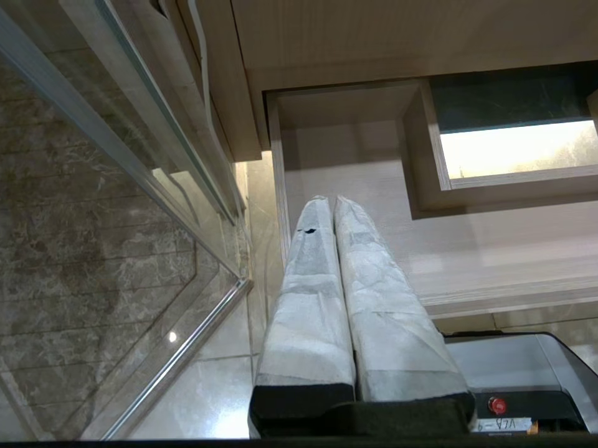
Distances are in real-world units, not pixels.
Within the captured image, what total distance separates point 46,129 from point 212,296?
582mm

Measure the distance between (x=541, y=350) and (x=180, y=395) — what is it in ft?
2.297

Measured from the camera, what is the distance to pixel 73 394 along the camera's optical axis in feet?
2.703

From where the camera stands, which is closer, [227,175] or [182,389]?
[227,175]

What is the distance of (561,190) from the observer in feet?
2.351

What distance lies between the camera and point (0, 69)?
101.0 cm

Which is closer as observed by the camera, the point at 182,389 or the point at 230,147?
the point at 230,147

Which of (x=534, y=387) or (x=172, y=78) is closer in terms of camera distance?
(x=172, y=78)

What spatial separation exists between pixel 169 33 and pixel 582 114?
2.689 feet

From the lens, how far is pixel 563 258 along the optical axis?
0.736 m

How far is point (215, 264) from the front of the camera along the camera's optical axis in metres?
0.919

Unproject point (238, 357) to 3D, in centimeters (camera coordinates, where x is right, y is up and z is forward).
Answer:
(-13.5, -29.2, 87.8)

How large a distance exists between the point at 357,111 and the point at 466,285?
14.36 inches

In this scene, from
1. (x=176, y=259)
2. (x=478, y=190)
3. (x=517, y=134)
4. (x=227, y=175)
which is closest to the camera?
(x=478, y=190)

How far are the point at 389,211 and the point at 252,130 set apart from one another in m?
0.284

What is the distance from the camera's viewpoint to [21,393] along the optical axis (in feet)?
2.696

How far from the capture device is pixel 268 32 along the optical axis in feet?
1.622

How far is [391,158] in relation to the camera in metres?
0.769

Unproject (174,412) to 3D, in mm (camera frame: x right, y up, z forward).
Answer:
(-265, -397, 841)

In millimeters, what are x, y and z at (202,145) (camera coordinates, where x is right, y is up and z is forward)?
(-143, 113, 593)

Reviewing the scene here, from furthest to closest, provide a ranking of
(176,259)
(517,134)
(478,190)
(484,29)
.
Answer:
(176,259), (517,134), (478,190), (484,29)

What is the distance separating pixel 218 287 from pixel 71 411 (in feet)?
1.258

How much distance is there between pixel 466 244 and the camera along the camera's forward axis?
0.733 meters
